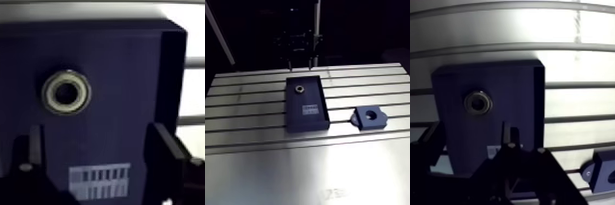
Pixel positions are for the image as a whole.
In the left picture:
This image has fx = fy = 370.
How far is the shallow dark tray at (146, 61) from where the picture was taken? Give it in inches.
10.3in

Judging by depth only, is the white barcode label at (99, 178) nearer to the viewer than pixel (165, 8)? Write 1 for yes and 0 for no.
0

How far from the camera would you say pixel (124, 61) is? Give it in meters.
0.259m

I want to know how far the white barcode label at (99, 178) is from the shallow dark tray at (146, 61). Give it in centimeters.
10.4cm

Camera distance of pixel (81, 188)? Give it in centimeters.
30.1cm

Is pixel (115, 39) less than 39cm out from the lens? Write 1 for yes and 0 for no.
1

